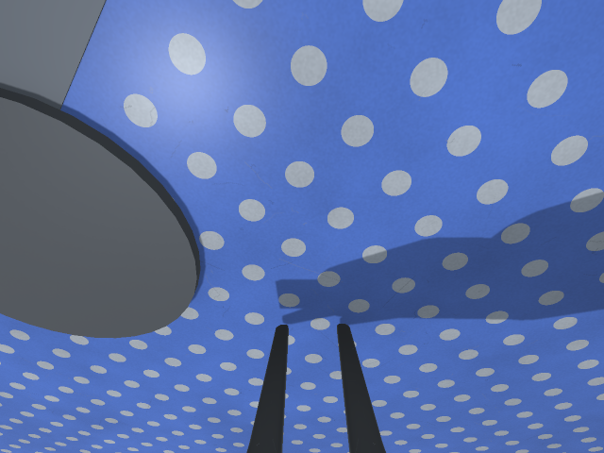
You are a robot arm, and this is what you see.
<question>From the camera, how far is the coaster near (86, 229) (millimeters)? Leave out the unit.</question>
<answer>87</answer>
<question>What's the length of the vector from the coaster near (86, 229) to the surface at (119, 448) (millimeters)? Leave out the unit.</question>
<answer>212</answer>
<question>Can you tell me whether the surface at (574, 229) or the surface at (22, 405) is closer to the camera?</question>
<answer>surface at (574, 229)</answer>
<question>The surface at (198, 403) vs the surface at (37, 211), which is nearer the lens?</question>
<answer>surface at (37, 211)</answer>
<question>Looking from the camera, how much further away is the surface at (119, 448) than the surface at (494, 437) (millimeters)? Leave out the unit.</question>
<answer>38</answer>
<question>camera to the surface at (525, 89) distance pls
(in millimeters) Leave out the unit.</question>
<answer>64</answer>
